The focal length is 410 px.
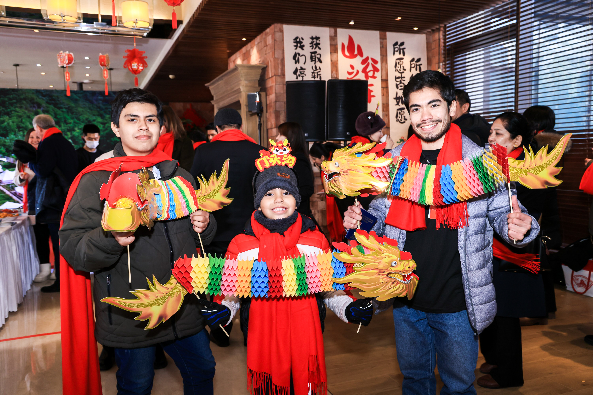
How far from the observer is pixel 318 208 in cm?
602

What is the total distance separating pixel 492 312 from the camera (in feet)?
5.02

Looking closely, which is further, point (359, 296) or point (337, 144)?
point (337, 144)

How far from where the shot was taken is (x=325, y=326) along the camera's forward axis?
11.0ft

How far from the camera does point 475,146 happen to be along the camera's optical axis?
1516mm

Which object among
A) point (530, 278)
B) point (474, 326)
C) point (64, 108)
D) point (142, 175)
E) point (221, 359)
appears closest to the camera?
point (142, 175)

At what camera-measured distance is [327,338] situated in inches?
119

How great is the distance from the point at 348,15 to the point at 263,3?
1.20 m

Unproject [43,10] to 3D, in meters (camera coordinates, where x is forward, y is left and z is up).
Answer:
(4.84, 2.99, 2.21)

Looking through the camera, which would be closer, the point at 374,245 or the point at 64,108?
the point at 374,245

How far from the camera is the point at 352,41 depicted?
5941mm

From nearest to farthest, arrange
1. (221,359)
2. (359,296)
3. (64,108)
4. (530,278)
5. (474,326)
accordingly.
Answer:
(474,326), (530,278), (221,359), (359,296), (64,108)

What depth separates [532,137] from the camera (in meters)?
2.52

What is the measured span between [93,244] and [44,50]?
27.7 ft

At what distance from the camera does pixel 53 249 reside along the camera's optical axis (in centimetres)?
396

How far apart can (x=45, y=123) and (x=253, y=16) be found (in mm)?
2752

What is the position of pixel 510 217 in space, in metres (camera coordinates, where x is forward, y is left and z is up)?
(1.38, -0.72, -0.07)

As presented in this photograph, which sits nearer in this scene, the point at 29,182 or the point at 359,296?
the point at 359,296

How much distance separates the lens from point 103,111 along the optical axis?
39.5 feet

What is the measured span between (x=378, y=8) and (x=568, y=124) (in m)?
2.54

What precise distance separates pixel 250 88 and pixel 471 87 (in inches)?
122

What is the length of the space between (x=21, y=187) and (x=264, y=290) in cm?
1201

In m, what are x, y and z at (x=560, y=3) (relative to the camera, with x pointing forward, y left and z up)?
(4.24, -2.74, 2.01)
